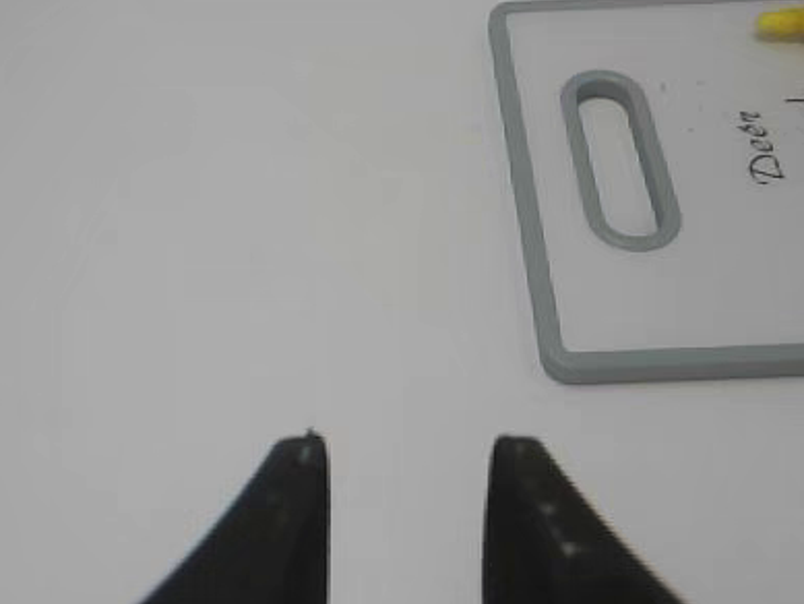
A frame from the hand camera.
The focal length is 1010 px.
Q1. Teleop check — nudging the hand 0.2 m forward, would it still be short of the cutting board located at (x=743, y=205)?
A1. yep

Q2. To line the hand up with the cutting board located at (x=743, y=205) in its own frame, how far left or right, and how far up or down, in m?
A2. right by 0.148 m; down by 0.063 m

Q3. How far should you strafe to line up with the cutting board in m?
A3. right by 0.148 m

